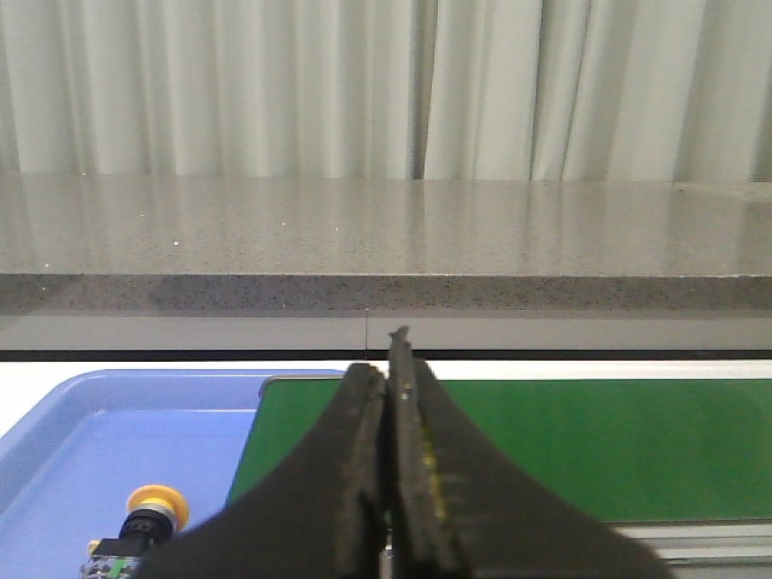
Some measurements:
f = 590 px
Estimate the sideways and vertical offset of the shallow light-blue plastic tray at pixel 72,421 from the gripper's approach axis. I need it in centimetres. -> 24.2 centimetres to the left / 20.8 centimetres down
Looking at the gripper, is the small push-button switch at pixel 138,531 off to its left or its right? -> Left
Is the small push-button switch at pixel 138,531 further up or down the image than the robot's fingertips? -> Down
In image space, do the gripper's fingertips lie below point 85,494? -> No
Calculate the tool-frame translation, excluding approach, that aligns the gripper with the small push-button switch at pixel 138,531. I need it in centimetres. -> 13.6 centimetres to the left / 18.4 centimetres down
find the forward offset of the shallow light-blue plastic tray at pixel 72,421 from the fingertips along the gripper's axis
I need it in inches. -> Roughly 12.0 inches
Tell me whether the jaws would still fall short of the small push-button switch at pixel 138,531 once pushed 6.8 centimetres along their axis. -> Yes
